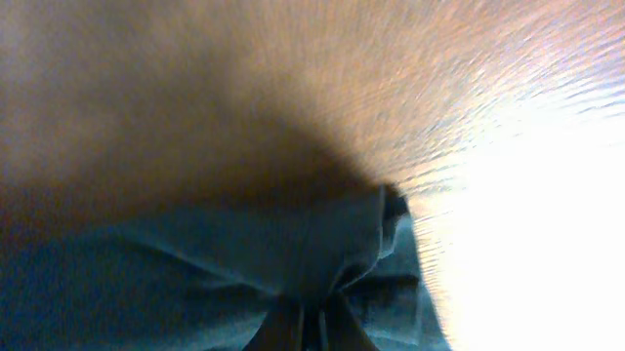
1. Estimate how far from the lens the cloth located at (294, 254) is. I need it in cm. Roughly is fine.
Roughly 18 cm.
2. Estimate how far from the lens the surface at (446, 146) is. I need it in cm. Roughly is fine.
Roughly 15 cm.
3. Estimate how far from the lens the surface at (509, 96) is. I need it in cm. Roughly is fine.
Roughly 14 cm.
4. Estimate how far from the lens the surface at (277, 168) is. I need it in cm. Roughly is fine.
Roughly 17 cm.
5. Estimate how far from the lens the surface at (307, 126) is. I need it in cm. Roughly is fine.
Roughly 16 cm.
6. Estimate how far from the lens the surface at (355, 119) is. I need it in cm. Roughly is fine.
Roughly 15 cm.
